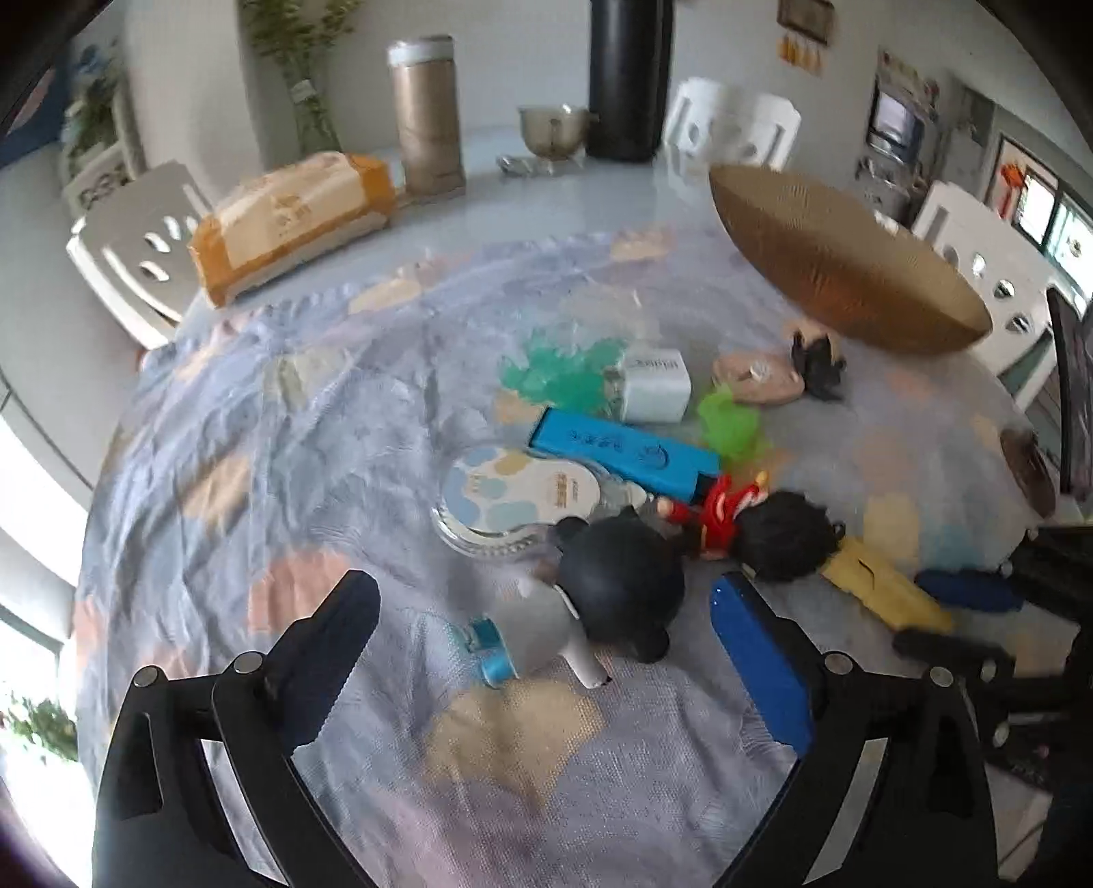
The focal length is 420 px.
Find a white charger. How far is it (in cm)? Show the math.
Position in the image: (653, 393)
Edges: (654, 346), (654, 423)
Size in pixels = 423 - 346 = 77 px
Real size: about 3.4 cm
Depth = focal length * real size / size in pixels = 420 * 3.4 / 77 = 18.5 cm
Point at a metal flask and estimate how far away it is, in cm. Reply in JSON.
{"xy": [427, 117], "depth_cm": 31.3}
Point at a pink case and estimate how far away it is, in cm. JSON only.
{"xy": [755, 376], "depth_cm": 19.5}
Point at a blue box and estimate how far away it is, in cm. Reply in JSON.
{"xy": [622, 451], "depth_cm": 16.3}
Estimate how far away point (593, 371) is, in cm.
16.7
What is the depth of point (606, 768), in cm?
10.3
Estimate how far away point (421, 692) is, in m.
0.12
